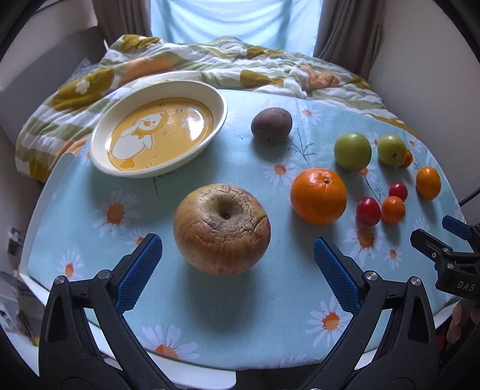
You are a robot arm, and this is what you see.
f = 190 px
Estimate where the kiwi is relative to the camera in 3D, returning x, y, z in inches with axes x forward, y left, z up.
[8.3, -1.5, 2.7]

Suppose the camera sits at the origin with axes x forward, y left, z up. Where, in inches, is the wrinkled apple?
[4.4, 0.4, -1.1]

